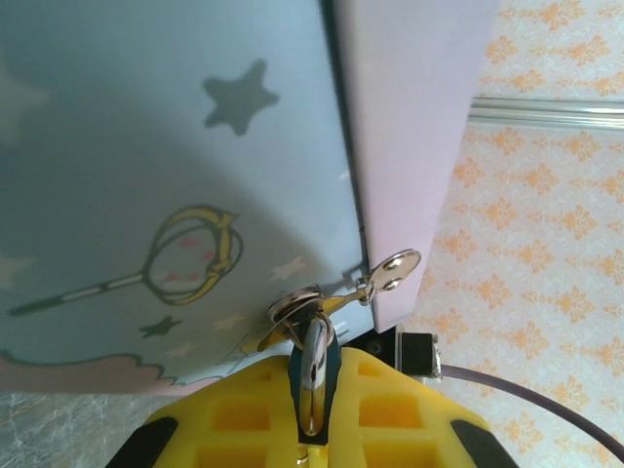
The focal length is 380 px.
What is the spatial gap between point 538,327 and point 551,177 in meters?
0.27

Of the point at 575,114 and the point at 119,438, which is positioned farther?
the point at 575,114

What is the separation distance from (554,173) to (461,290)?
271 mm

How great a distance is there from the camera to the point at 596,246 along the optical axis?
638mm

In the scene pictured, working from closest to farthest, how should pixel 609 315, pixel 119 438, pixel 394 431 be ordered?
pixel 394 431, pixel 119 438, pixel 609 315

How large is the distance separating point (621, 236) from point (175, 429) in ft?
2.59

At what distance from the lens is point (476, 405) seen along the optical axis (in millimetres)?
617

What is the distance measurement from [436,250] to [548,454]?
1.166 ft

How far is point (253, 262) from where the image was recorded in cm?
5.9

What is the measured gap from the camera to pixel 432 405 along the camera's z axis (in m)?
0.07

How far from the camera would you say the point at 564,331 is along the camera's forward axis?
24.30 inches

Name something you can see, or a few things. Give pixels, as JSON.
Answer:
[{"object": "tiny teal padlock", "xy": [329, 361]}]

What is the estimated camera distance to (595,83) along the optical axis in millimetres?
629

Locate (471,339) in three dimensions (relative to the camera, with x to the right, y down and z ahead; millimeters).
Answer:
(277, 177, 644)

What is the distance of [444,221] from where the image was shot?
2.312ft

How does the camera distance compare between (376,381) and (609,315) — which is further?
(609,315)

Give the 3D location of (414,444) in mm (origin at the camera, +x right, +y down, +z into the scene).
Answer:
(17, 32, 58)

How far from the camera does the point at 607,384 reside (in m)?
0.59
